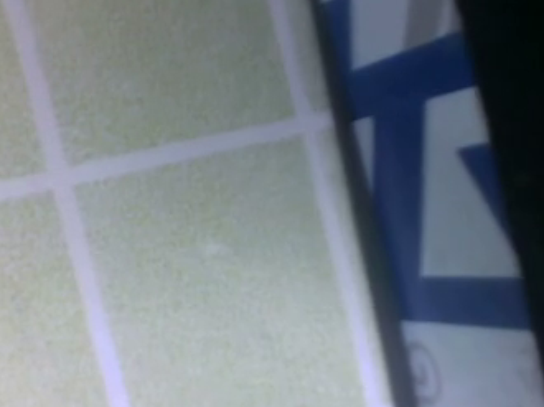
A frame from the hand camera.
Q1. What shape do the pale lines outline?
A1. The pale lines outline four-sided, roughly square shapes.

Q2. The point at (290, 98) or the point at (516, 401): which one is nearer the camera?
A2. The point at (516, 401) is the nearer one.

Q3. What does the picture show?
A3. It shows a close-up of a pale green surface with a grid of whitish lines, next to a white area with bold blue markings and a black area at the right edge.

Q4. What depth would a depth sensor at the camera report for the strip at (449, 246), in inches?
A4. 5.3 inches from the camera.

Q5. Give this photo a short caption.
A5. A pale green gridded surface beside a blue and white pattern.

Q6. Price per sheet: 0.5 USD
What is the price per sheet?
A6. The price is 0.5 USD per sheet.

